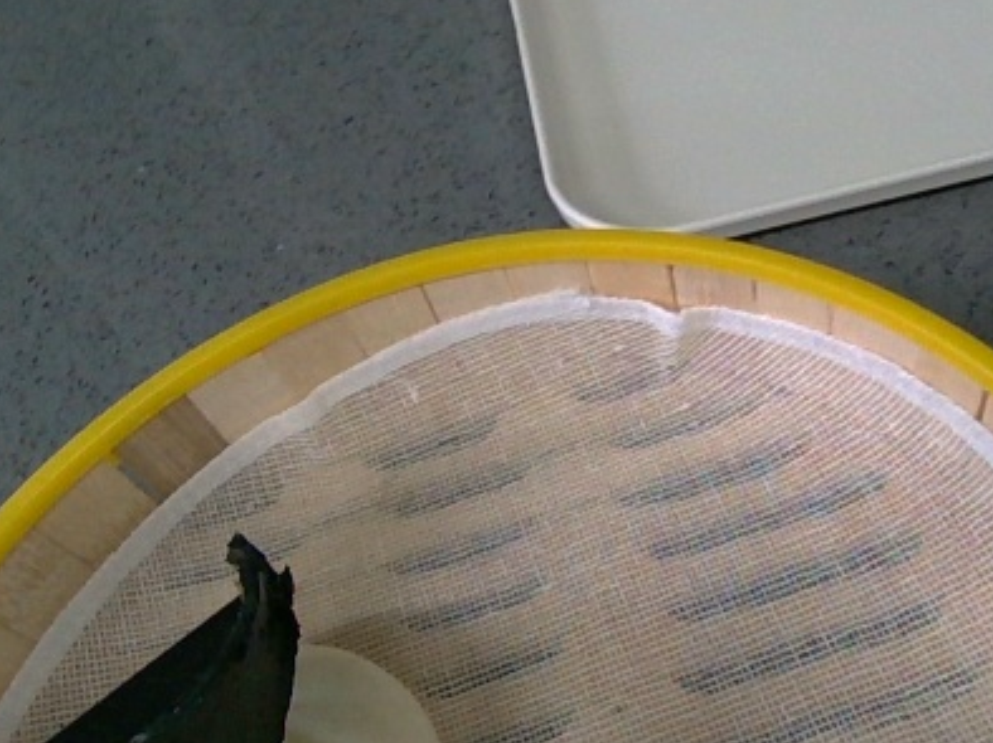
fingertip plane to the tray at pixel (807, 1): 29 centimeters
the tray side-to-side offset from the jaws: 6 centimeters to the right
